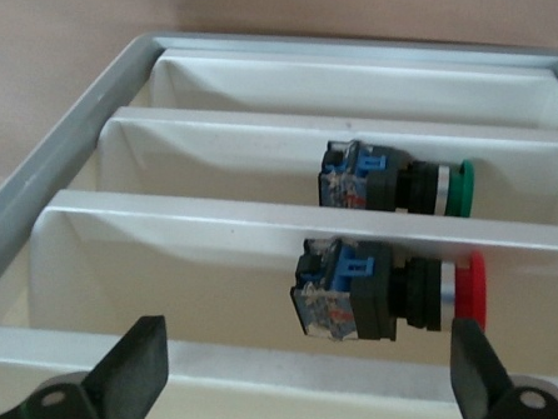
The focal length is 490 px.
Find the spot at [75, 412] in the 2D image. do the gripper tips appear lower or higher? Higher
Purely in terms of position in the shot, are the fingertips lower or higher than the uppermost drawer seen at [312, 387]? Higher
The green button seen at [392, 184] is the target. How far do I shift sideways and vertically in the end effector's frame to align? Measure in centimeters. Right: 3.6 centimeters and up: 4.4 centimeters
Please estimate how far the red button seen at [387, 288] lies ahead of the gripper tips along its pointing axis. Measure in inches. 1.2 inches
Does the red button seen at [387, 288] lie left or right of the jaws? Right
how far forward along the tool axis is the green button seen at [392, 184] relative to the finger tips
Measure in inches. 3.2 inches
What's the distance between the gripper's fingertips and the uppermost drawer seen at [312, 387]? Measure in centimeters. 1.4 centimeters
